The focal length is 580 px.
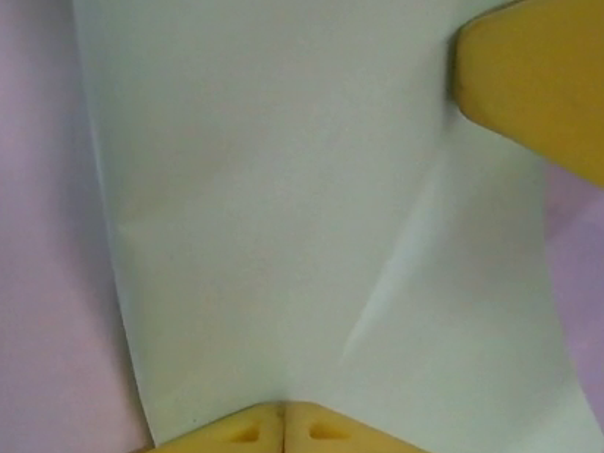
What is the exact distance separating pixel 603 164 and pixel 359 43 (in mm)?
37

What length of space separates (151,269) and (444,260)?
0.206 ft

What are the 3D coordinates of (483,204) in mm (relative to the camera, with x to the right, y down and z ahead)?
(35, -4, 114)

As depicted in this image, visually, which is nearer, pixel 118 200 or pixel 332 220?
pixel 118 200

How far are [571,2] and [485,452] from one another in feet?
0.390

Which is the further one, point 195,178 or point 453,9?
point 453,9

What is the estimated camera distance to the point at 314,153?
82mm

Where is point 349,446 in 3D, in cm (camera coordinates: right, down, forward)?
(0.6, 2.9, 7.6)

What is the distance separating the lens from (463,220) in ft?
0.366

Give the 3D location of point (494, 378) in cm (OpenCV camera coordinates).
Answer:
(4.7, 3.7, 14.4)

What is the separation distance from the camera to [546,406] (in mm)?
171

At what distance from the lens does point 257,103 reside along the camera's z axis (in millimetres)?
72

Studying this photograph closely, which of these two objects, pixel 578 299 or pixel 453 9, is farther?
pixel 578 299

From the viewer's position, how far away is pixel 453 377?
0.130 meters

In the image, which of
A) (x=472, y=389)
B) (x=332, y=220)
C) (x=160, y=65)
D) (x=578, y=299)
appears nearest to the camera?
(x=160, y=65)

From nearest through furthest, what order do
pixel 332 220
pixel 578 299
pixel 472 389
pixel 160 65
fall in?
1. pixel 160 65
2. pixel 332 220
3. pixel 472 389
4. pixel 578 299

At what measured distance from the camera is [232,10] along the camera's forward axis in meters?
0.067

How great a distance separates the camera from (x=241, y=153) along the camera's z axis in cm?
7.3

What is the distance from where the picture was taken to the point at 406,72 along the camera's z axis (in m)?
0.088

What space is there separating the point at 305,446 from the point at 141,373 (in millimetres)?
23

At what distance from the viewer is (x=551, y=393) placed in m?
0.171

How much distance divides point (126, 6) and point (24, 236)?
0.086ft

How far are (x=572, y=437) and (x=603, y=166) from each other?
0.149 metres
